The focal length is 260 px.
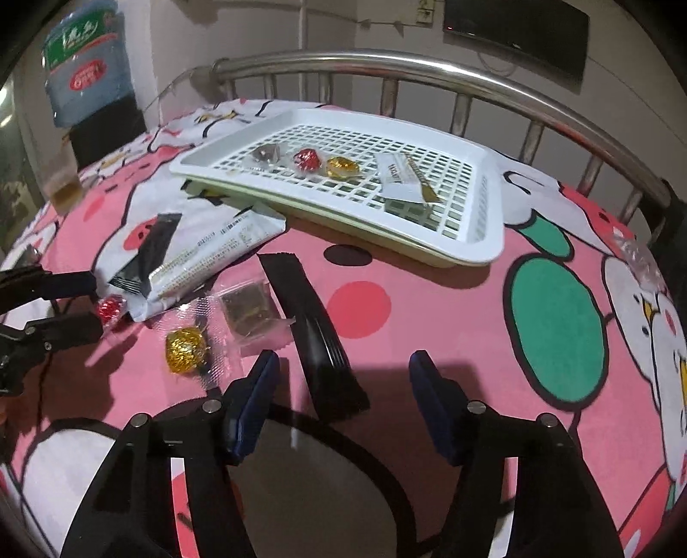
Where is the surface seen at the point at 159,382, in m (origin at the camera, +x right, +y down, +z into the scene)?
(-0.101, 0.053, 0.114)

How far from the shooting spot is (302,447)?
4.03 inches

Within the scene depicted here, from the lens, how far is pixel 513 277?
173 millimetres

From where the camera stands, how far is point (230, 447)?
0.197ft

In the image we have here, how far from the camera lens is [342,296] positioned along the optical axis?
157 millimetres

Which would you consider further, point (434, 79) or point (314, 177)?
point (434, 79)

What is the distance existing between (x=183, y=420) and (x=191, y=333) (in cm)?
6.4

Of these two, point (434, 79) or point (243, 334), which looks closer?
point (243, 334)

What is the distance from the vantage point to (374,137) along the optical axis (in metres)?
0.316

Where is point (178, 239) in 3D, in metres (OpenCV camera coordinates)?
(-0.136, -0.039, 0.188)

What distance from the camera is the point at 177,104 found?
47.9 cm

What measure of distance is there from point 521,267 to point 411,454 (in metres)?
0.168

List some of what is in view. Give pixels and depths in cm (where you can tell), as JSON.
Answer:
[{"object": "long black packet", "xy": [314, 335], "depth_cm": 12.4}, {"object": "white slotted tray", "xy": [490, 206], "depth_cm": 17.1}, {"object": "water jug", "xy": [86, 65]}, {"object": "steel bed rail", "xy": [430, 69], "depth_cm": 31.6}, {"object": "gold foil candy", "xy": [185, 350], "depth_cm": 11.2}, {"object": "crumpled clear wrapper", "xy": [636, 253]}]

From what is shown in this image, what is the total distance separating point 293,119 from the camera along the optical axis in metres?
0.347

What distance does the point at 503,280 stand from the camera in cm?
17.0

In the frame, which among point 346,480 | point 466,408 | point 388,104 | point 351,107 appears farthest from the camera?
point 351,107

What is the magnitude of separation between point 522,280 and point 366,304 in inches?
5.07
